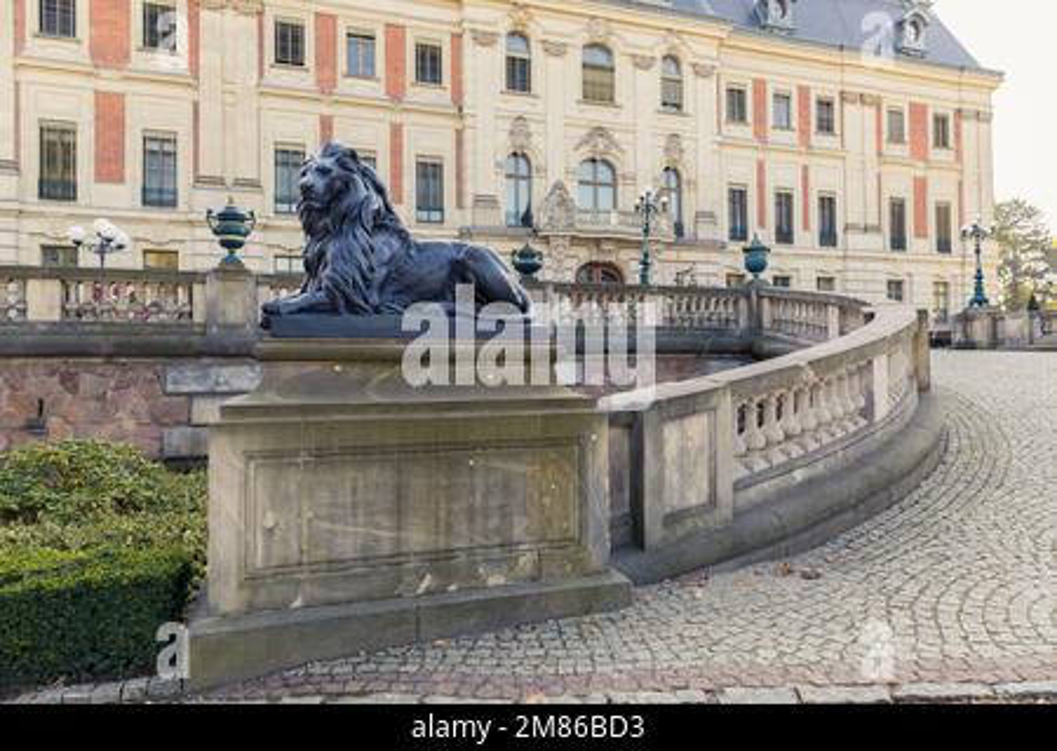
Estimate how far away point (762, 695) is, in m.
3.529
